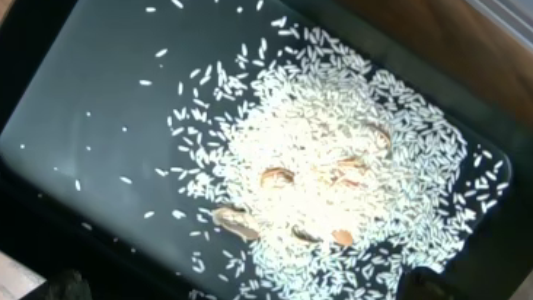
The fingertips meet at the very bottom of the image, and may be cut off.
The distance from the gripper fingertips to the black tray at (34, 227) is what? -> 0.199 m
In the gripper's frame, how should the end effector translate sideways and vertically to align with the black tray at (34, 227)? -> 0.112 m to the left and 0.091 m down
